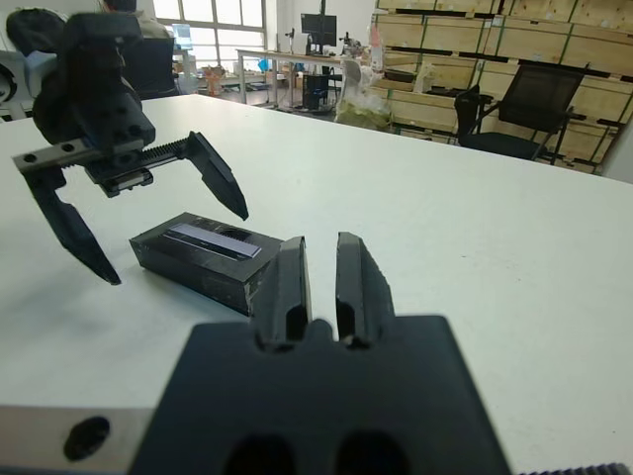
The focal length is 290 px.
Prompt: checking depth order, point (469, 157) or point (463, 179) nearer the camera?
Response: Point (463, 179).

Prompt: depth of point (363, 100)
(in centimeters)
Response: 240.2cm.

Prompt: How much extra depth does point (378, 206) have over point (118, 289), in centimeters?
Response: 14.2cm.

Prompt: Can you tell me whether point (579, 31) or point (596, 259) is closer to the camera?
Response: Point (596, 259).

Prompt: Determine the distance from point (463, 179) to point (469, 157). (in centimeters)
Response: 13.3cm.

